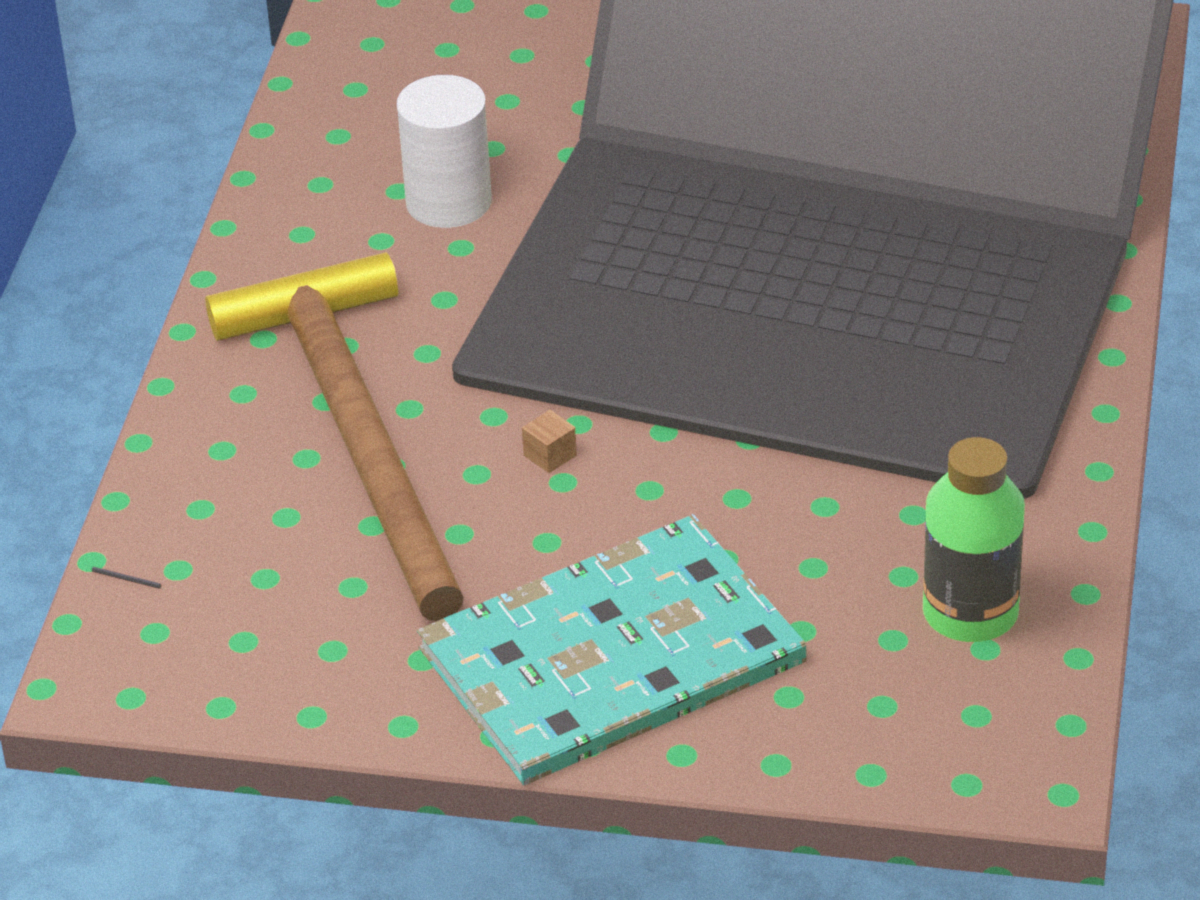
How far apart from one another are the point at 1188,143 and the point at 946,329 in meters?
1.310

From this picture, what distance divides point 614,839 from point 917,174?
0.741 metres

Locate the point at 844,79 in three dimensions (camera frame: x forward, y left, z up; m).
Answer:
(2.240, -0.147, 0.223)

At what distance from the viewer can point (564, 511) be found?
2.060 metres

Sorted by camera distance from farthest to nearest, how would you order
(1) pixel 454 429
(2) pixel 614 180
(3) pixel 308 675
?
1. (2) pixel 614 180
2. (1) pixel 454 429
3. (3) pixel 308 675

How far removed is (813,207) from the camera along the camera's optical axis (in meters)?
2.231

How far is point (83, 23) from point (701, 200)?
1.487 meters

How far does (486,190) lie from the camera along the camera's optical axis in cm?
225.1

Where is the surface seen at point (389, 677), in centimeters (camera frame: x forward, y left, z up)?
(196.9, 11.1, -12.0)

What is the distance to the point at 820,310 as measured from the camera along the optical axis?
2.161 metres

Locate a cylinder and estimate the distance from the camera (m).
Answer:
[444,151], 2.211 m

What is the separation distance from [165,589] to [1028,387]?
498 mm

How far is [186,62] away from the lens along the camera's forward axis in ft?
11.611

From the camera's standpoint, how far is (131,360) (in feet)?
10.558

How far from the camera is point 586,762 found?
1.919 meters

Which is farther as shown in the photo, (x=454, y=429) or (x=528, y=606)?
(x=454, y=429)

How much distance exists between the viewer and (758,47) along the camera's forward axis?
7.391 ft

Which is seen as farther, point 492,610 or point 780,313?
point 780,313

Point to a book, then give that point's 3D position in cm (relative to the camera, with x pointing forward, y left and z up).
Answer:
(610, 648), at (196.1, -0.6, -10.5)
